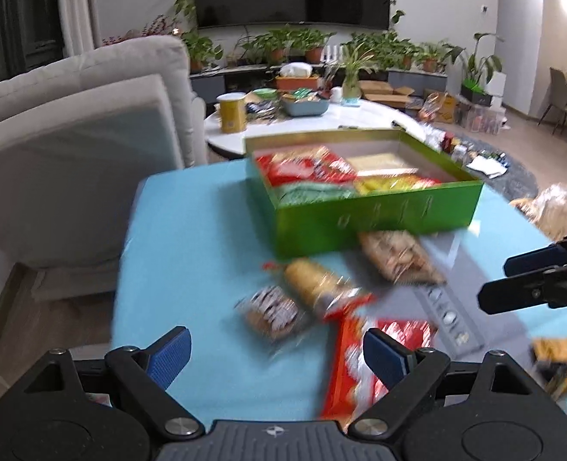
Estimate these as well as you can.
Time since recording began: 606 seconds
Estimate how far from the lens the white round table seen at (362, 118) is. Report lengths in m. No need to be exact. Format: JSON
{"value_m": 1.09}
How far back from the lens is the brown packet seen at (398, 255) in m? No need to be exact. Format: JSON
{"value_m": 0.32}
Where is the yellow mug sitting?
on the white table in the background
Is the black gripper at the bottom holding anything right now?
No, it doesn't appear to be holding anything.
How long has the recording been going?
606 seconds
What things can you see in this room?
snack packets, a green box, a blue-topped table, a sofa, a mug, potted plants, a screen
